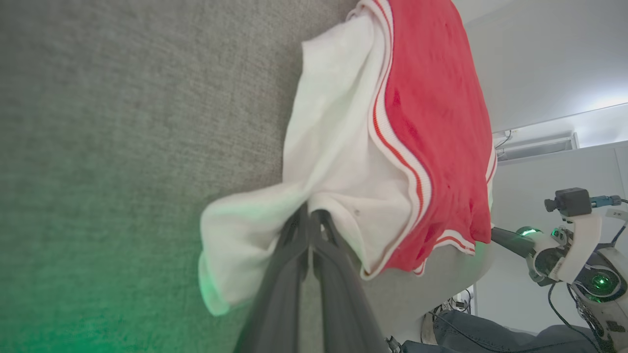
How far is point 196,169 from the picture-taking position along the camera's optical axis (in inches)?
3.35

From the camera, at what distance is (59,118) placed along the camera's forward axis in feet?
0.20

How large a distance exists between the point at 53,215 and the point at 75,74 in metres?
0.04

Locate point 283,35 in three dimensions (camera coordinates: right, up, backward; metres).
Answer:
(-0.013, 0.063, -0.111)

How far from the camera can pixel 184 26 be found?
0.272ft

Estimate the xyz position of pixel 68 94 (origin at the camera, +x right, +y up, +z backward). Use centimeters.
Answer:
(-6.7, 2.1, -6.3)

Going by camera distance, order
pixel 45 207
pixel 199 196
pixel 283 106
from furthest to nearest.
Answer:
pixel 283 106 → pixel 199 196 → pixel 45 207

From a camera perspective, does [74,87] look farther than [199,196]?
No

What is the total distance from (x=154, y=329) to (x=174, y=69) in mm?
85

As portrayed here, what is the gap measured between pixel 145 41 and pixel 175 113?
24mm

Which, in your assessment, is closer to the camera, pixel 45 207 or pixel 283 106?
pixel 45 207

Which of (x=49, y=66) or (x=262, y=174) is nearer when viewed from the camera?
(x=49, y=66)

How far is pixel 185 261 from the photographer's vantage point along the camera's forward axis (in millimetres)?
77

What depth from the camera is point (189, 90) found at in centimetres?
8.4

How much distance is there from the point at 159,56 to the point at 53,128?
0.120 ft

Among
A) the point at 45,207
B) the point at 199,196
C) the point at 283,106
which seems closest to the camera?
the point at 45,207

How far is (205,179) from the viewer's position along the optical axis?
8.7 cm

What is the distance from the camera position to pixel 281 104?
4.29 inches

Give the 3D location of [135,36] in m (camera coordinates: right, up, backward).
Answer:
(-0.056, 0.042, -0.073)

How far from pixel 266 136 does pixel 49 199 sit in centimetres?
7.0

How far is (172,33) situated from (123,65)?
0.065 feet

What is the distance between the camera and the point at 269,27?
0.11 meters

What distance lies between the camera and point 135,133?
7.3cm
